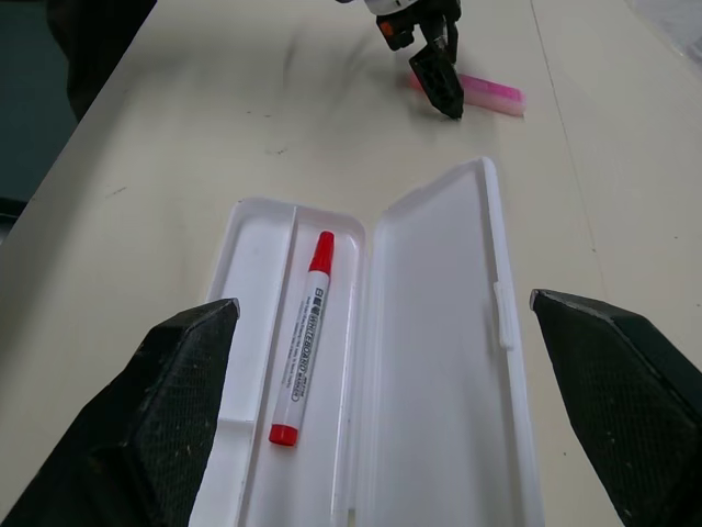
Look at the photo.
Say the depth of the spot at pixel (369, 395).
Maybe 24.9 cm.
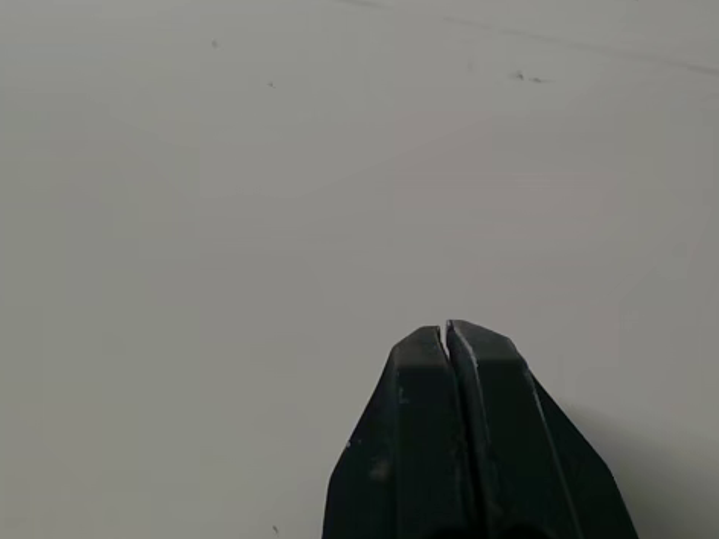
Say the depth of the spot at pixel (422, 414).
Maybe 6.8 cm.
